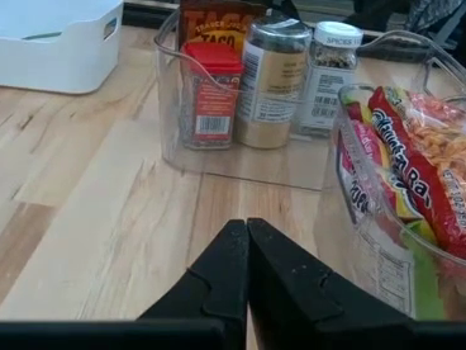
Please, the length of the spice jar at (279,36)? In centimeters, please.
12.2 cm
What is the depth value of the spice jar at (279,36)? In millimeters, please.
345 mm
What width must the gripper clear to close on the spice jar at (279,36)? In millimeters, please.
53 mm
